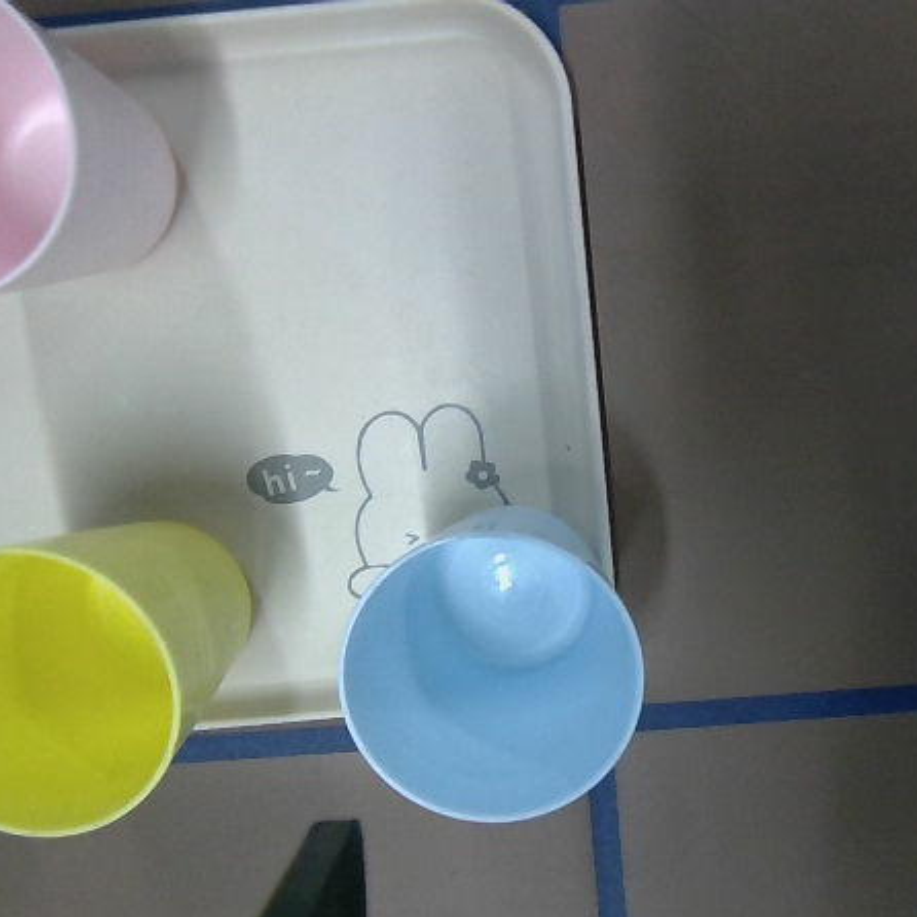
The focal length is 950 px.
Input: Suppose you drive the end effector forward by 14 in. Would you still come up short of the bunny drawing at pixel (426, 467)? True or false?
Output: False
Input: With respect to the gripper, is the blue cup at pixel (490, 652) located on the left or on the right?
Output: left
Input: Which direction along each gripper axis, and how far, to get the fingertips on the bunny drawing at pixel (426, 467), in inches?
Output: left: 2.7, up: 1.9 and forward: 6.4
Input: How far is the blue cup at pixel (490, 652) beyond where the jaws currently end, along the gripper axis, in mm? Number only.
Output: 163
